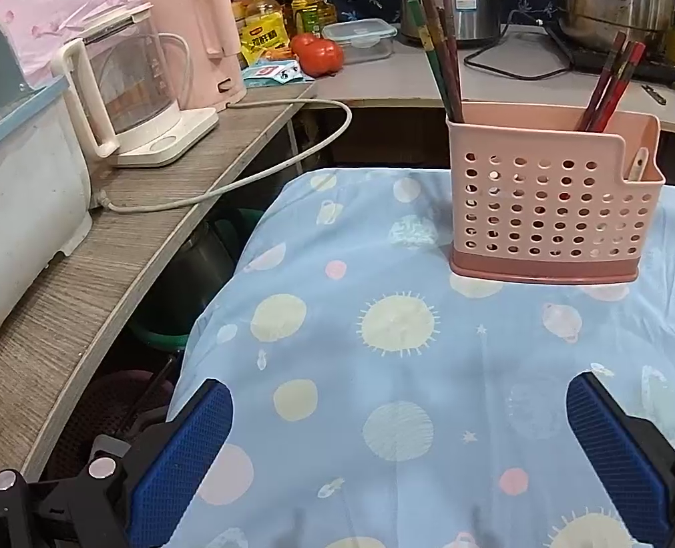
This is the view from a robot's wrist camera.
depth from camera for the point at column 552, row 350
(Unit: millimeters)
approximately 286 millimetres
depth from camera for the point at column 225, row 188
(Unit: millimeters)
approximately 416 millimetres
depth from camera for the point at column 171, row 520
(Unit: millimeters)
approximately 73 millimetres
